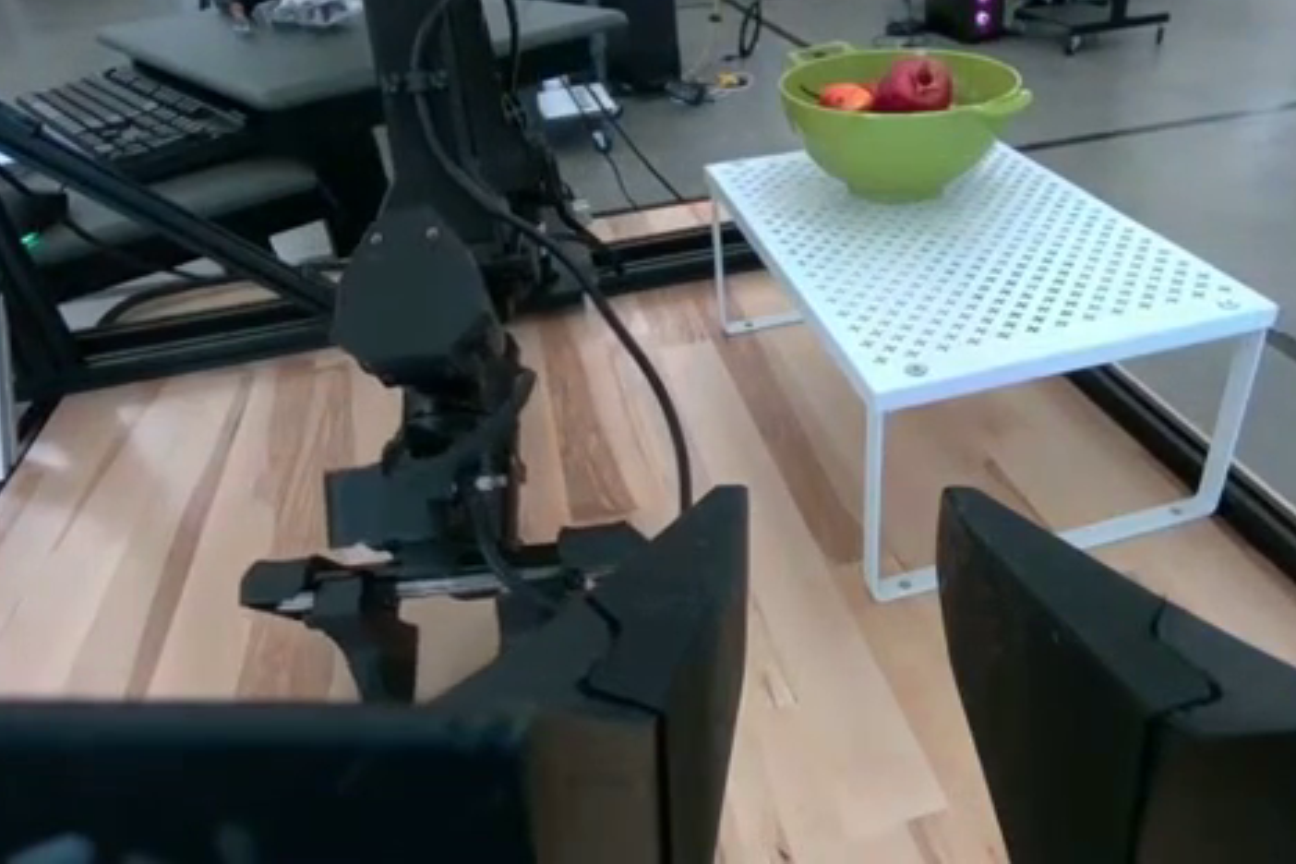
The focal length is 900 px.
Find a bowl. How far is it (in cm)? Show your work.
Position in the image: (898, 156)
Edges: (788, 116), (1001, 132)
Size in the image = sqrt((1001 - 788)^2 + (132 - 116)^2) = 214 px
Actual size: about 12.7 cm
Distance = focal length * actual size / size in the image = 900 * 12.7 / 214 = 53.4 cm
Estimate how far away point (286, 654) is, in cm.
46.2
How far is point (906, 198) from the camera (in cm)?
57.3
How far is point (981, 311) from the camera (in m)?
0.46
